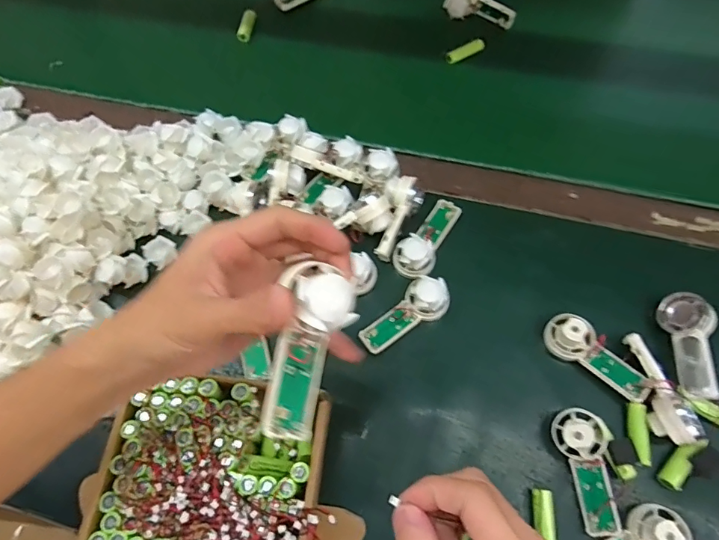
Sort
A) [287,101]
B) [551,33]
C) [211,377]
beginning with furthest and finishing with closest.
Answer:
[287,101], [551,33], [211,377]

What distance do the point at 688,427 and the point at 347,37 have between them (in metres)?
0.640

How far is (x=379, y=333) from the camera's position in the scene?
427mm

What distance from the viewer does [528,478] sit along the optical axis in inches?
15.08

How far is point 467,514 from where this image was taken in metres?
0.218

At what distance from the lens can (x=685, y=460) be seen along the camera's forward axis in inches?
14.48

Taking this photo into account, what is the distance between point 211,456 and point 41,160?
0.330 meters

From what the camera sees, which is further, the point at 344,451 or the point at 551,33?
the point at 551,33

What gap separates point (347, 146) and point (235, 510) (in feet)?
1.151

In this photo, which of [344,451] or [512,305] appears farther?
[512,305]

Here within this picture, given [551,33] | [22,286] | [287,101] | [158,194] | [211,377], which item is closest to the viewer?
[211,377]

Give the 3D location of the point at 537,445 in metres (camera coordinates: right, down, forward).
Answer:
(0.154, 0.152, 0.395)

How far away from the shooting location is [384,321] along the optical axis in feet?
1.415

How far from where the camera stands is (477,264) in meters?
0.468

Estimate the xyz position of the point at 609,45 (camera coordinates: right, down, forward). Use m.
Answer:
(0.343, -0.308, 0.625)

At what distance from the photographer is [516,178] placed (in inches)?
19.56

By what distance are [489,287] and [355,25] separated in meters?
0.454

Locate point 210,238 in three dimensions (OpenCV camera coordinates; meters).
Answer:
(-0.082, -0.017, 0.251)

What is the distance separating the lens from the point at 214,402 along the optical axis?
364 mm

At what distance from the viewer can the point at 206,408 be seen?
0.362 m

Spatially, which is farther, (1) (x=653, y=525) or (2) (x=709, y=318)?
(2) (x=709, y=318)

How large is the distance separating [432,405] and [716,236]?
335 mm

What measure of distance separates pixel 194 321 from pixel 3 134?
47.2 cm
